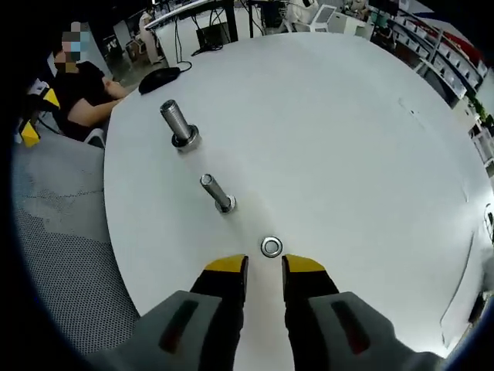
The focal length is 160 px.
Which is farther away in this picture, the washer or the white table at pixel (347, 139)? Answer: the white table
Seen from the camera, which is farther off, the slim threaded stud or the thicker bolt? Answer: the thicker bolt
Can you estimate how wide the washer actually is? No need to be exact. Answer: 2 centimetres
